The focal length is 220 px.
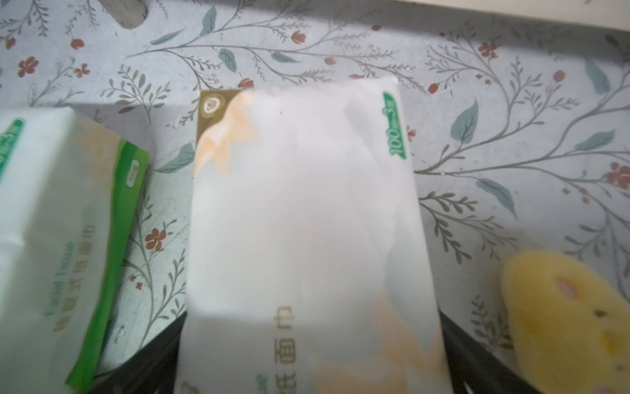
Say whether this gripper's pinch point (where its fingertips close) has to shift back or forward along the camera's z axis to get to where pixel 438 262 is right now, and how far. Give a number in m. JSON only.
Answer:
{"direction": "forward", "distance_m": 0.029}

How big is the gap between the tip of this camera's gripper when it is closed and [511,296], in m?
0.096

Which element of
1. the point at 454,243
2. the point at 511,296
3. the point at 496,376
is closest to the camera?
the point at 496,376

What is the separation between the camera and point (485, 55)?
0.157 metres

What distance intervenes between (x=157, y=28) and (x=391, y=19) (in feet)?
0.607

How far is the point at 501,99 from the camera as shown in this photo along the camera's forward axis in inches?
5.82

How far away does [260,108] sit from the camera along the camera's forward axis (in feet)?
0.288

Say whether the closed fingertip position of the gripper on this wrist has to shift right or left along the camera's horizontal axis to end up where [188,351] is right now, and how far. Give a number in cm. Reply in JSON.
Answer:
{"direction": "left", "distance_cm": 3.9}

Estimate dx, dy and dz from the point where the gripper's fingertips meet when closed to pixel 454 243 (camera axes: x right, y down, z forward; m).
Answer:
(0.082, -0.024, 0.031)

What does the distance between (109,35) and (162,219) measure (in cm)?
15.6

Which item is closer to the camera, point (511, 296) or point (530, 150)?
point (511, 296)

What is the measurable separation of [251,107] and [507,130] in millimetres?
160

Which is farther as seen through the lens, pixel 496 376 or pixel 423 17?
pixel 423 17

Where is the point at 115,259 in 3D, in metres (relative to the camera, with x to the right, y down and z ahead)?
(-0.110, 0.035, 0.124)

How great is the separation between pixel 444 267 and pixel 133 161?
190 millimetres

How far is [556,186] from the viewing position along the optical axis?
13.2cm

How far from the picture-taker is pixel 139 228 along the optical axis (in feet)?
0.452

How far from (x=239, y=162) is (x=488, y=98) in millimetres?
168

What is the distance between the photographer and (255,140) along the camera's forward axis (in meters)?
0.084

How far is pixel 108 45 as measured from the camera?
0.571 feet

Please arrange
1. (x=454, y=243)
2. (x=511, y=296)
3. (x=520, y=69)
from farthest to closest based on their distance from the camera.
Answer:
1. (x=520, y=69)
2. (x=454, y=243)
3. (x=511, y=296)

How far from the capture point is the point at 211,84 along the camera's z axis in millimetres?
161

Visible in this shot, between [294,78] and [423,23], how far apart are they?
0.348 feet

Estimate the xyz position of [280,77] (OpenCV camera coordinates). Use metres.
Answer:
(-0.023, -0.078, 0.159)

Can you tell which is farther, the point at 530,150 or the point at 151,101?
the point at 151,101

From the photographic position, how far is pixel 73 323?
105 mm

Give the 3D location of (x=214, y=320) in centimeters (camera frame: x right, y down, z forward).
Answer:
(-3.1, 3.7, 6.9)
